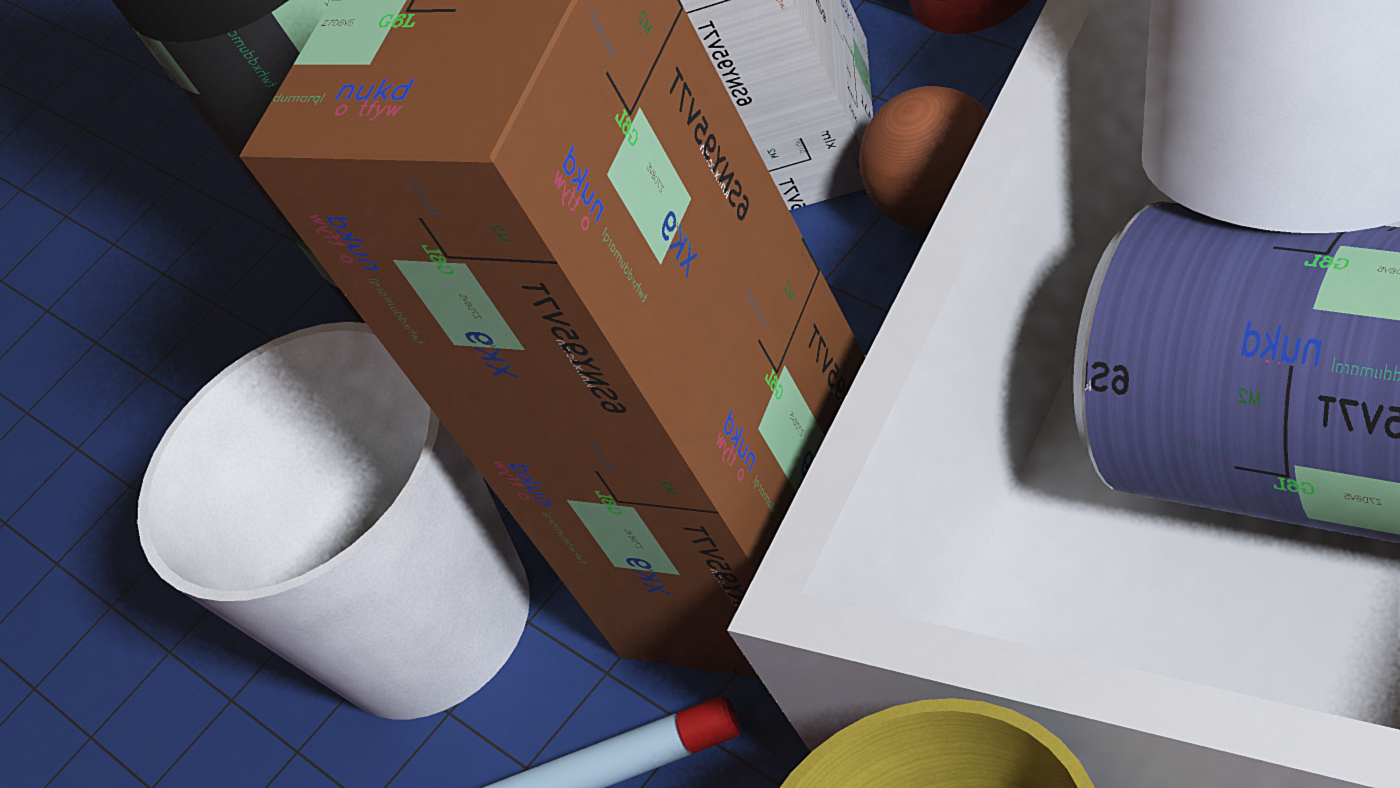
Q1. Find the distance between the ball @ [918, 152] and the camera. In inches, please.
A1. 26.0 inches

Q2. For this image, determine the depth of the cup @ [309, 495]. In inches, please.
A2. 26.3 inches

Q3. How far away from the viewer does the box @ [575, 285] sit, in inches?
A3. 19.1 inches

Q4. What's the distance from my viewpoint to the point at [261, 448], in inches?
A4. 25.7 inches

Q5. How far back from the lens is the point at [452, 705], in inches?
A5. 25.6 inches

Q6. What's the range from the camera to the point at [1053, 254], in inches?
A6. 24.3 inches

